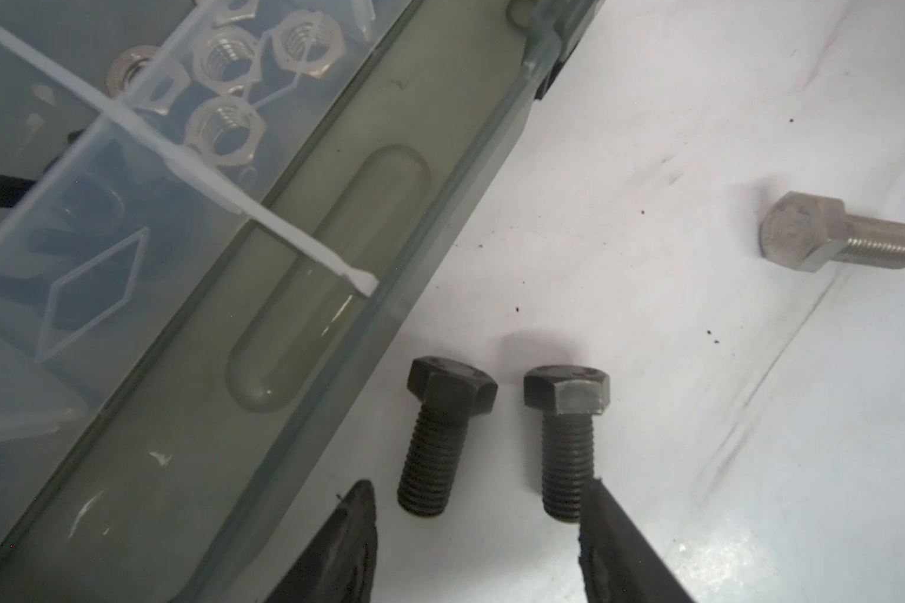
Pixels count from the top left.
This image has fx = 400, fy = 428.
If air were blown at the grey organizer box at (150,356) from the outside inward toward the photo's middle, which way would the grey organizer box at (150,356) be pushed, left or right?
right

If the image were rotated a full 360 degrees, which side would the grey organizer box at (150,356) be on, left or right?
left

